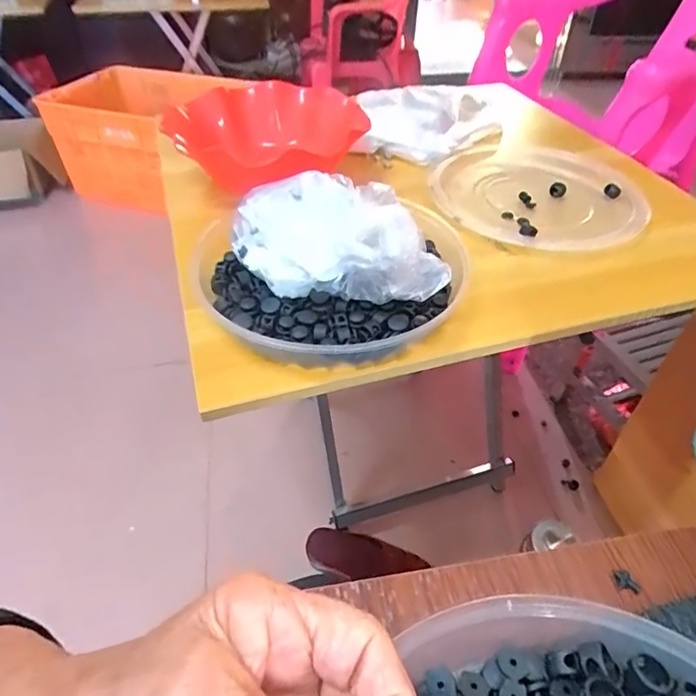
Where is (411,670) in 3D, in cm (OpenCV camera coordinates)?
(2.8, 14.0, 22.1)

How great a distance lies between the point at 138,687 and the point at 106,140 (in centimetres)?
163.1

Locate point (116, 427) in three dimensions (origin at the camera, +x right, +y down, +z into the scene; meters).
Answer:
(-0.788, 0.270, 1.735)

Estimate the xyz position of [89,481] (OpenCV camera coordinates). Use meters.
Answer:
(-0.898, 0.464, 1.768)

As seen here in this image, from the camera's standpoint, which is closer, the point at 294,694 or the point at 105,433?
the point at 294,694

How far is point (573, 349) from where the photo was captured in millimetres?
1082

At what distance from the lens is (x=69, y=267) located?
1.502 meters

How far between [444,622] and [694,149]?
3.711 ft

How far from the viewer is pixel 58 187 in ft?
5.458

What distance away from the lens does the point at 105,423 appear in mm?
1715

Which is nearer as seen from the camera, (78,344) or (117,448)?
(78,344)

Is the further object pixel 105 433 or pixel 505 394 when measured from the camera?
pixel 105 433

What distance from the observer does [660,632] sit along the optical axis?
223 mm

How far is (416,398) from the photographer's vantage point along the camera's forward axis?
1.044 metres

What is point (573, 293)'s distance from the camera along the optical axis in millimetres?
466

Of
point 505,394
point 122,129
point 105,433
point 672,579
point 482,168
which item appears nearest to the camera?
point 672,579

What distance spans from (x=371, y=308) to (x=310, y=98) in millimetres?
368

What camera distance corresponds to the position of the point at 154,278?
4.909 feet

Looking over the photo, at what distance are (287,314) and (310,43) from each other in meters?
1.838

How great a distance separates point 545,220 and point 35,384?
163.3cm

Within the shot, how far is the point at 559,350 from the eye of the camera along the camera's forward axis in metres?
1.083

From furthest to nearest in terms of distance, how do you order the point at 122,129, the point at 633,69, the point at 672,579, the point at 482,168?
the point at 122,129 > the point at 633,69 > the point at 482,168 > the point at 672,579

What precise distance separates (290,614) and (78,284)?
1.601m
